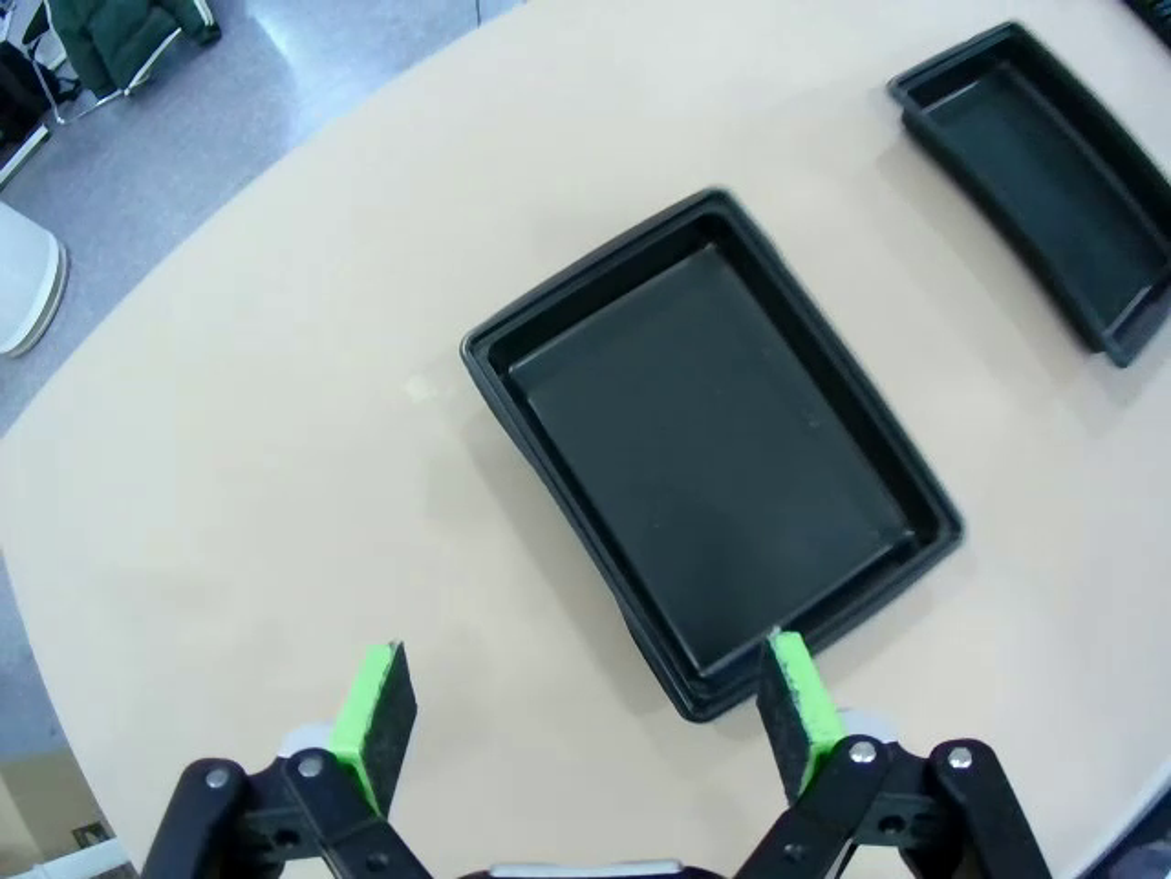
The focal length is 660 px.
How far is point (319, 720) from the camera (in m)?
0.284
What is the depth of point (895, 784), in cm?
8.9
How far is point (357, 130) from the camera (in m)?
0.344
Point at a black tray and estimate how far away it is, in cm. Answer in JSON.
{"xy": [734, 475], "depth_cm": 28.3}
